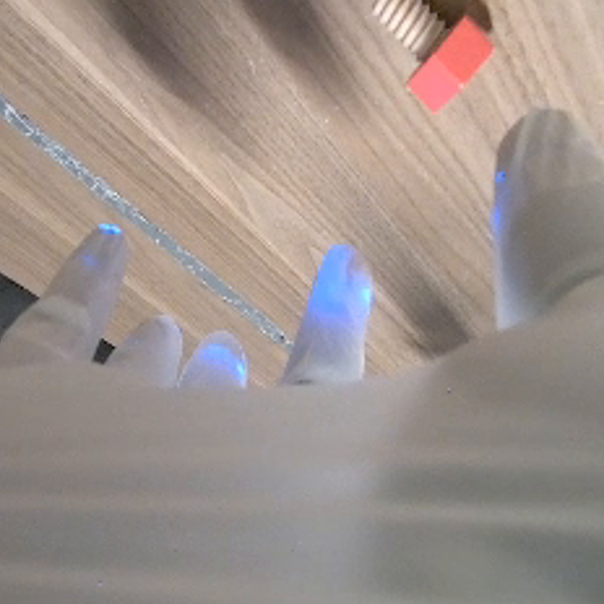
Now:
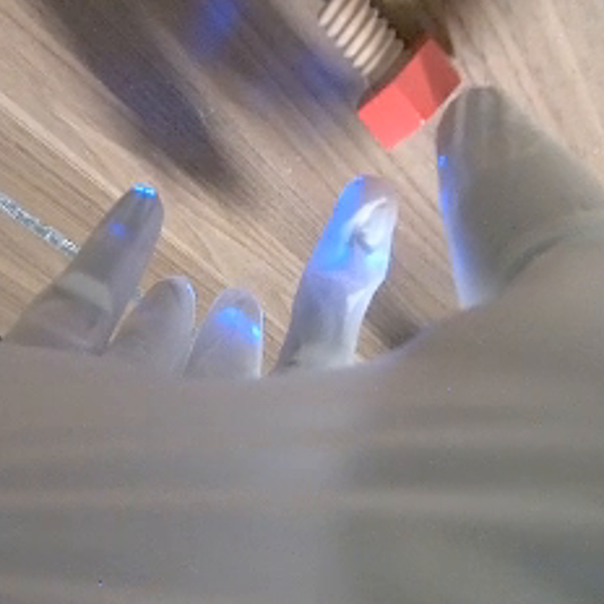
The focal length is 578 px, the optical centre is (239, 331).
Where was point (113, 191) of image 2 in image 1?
[158, 143]
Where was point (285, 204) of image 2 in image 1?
[320, 153]
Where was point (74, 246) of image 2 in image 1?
[118, 196]
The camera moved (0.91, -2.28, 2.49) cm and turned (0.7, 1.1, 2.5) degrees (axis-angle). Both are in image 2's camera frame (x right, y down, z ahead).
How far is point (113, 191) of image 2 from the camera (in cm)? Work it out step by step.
Same point in image 1: (158, 143)
Lens distortion: small, but non-square pixels can throw off triangulation
Depth by eye ≈ 25.1 cm
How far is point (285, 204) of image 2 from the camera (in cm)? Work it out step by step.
Same point in image 1: (320, 153)
Lens distortion: small, but non-square pixels can throw off triangulation
Depth by eye ≈ 21.9 cm
